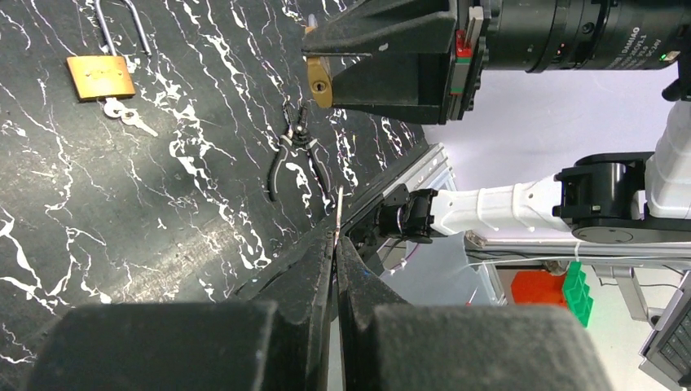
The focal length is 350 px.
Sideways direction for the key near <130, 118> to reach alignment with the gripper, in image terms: right.
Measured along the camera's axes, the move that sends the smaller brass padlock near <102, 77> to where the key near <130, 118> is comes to 16 mm to the right, 40 mm down and 27 mm forward.
